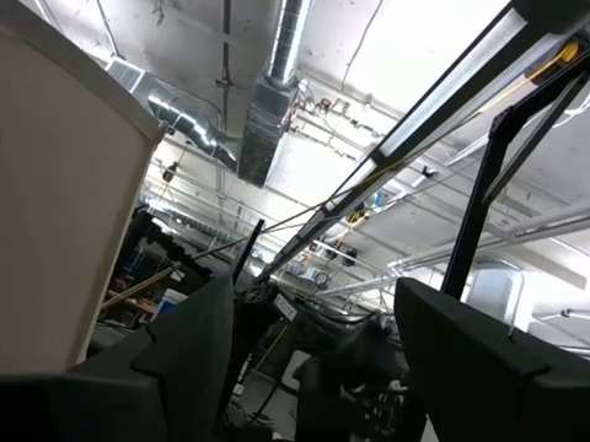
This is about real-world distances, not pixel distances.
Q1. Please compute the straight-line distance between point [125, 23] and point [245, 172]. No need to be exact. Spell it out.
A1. one hundred sixty-nine centimetres

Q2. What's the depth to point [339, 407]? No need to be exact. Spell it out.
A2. forty-two centimetres

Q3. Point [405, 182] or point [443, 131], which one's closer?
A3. point [443, 131]

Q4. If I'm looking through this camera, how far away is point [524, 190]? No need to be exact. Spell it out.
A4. three hundred centimetres

